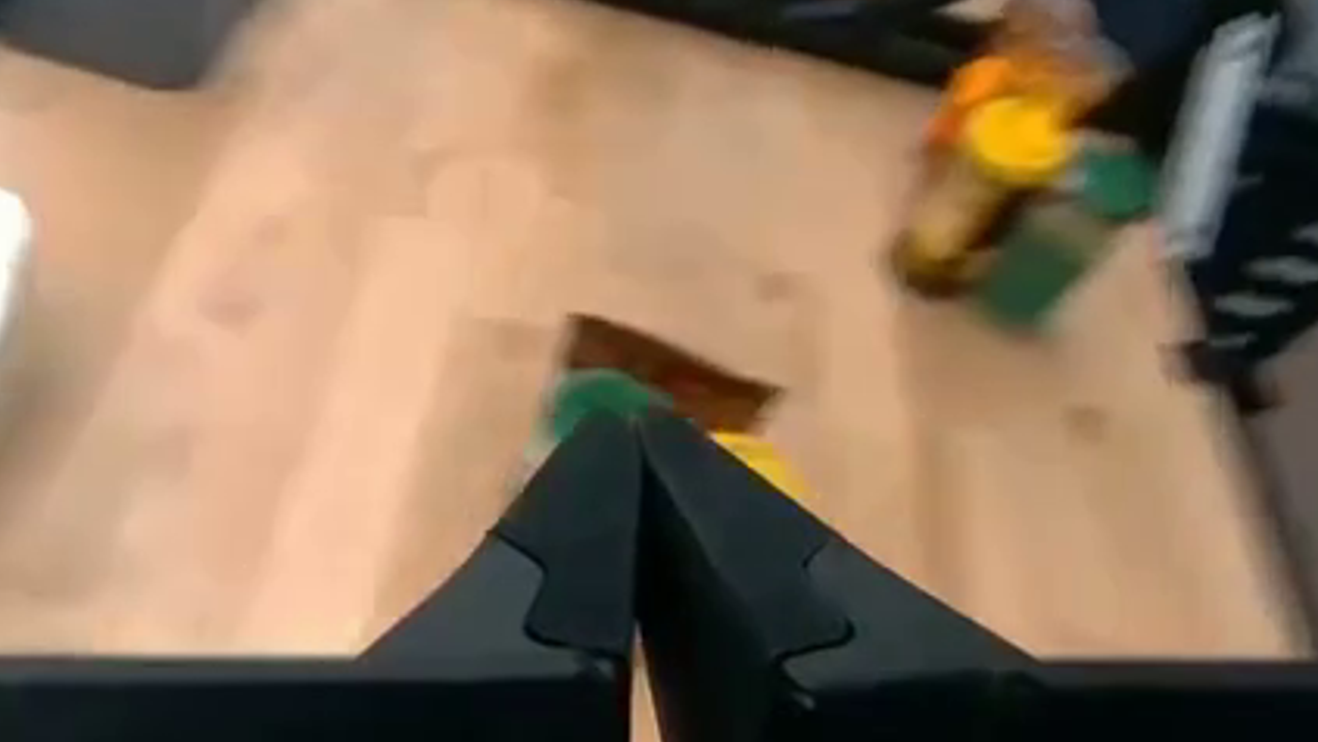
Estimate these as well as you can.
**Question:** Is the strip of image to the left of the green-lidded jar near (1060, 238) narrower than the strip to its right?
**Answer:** No.

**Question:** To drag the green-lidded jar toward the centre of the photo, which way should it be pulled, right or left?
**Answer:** Left.

